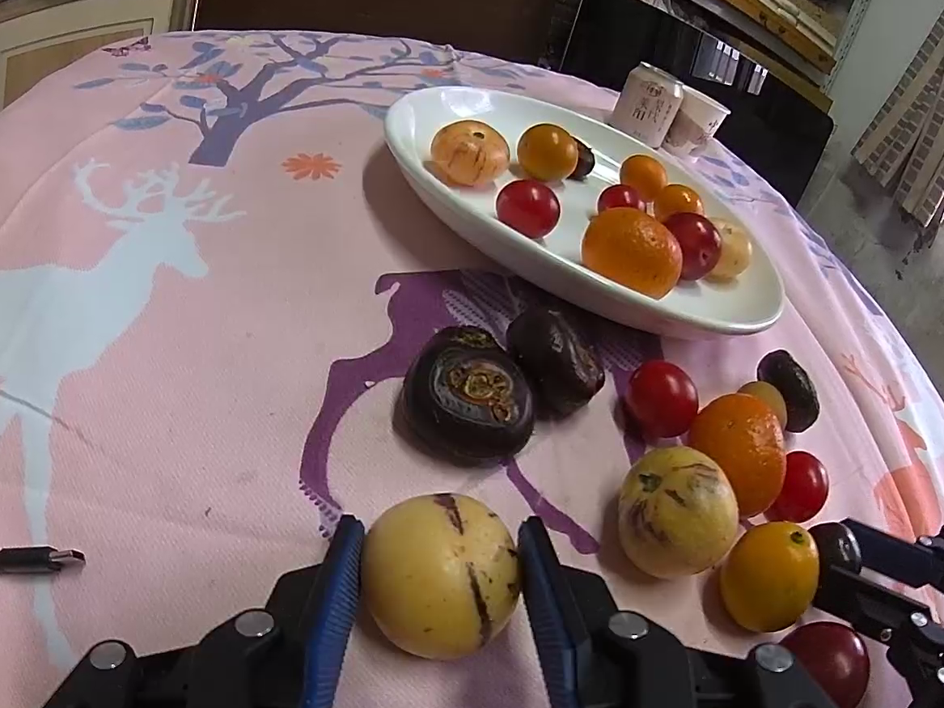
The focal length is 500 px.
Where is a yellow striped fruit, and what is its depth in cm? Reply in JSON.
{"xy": [439, 589], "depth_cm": 10.1}
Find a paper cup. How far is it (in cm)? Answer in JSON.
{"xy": [698, 120], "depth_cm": 43.8}
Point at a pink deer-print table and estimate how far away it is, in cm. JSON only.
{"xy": [164, 403], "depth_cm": 14.0}
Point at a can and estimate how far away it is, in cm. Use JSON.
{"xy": [647, 101], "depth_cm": 42.1}
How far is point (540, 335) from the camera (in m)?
0.16
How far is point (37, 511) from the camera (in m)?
0.10
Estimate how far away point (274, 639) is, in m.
0.07
